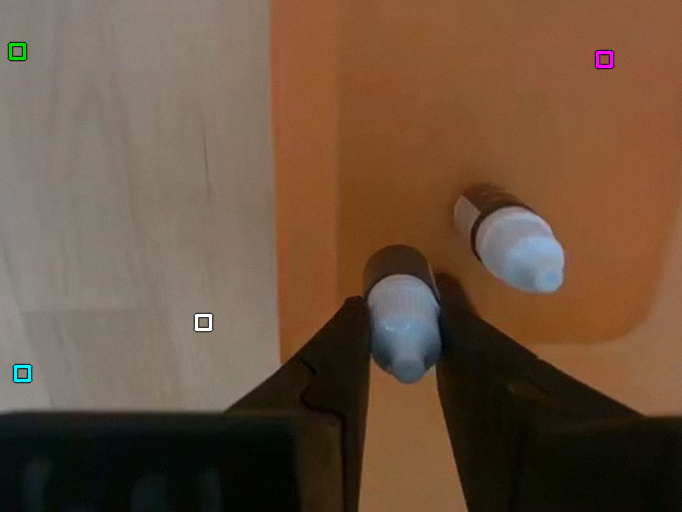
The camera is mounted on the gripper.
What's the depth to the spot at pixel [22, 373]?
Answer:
15.7 cm from the camera.
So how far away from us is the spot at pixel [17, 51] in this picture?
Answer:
Around 12.4 cm.
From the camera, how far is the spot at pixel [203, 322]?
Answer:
15.1 cm from the camera.
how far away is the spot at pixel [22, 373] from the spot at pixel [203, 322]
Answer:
~6.5 cm
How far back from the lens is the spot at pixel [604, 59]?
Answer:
Close to 12.5 cm.
